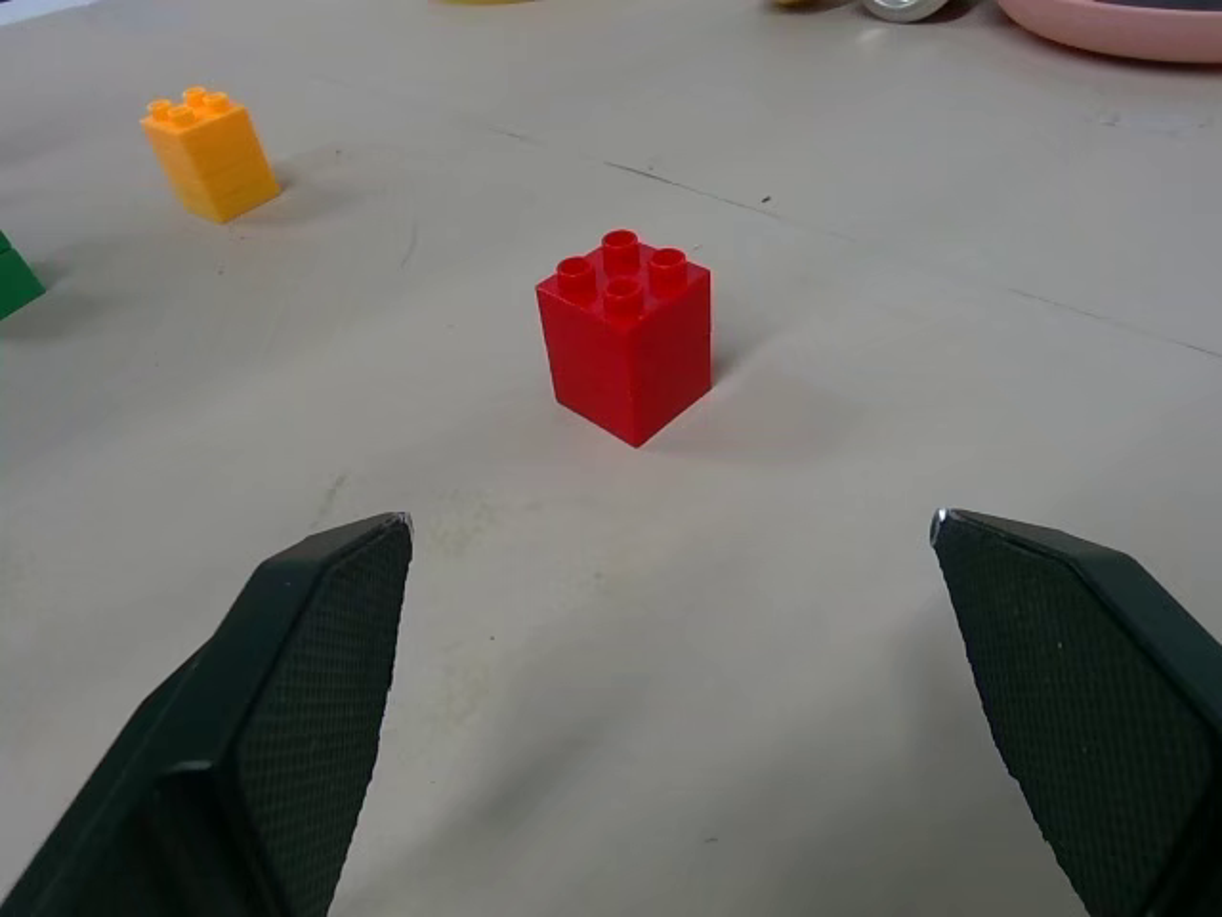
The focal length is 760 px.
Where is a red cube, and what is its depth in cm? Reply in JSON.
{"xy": [625, 310], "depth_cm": 17.4}
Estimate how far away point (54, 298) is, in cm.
28.8
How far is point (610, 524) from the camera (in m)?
0.177
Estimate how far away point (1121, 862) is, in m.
0.066
